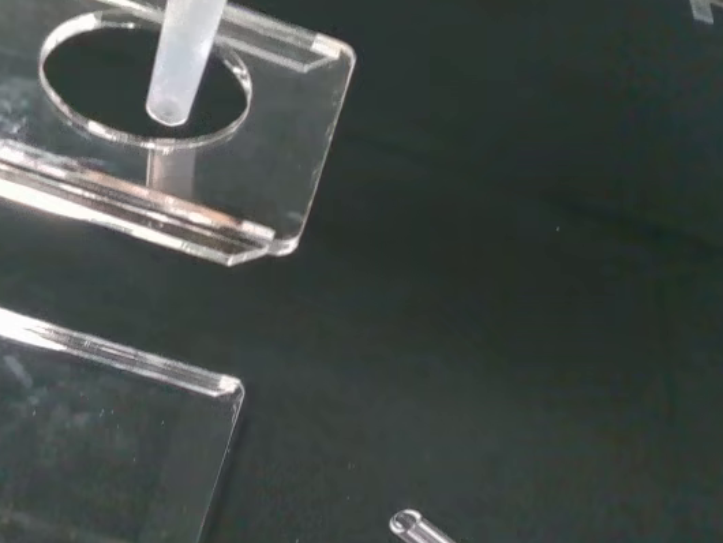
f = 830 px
[request] I want to know how far pixel (416, 306) is from the camera. Report lengths in cm.
[reply] 41.8 cm
[request] So how far away from us is pixel (648, 471) in this picture (cm)?
[reply] 39.4 cm
[request] Say the depth of pixel (248, 38). Report lengths in cm.
[reply] 20.5 cm
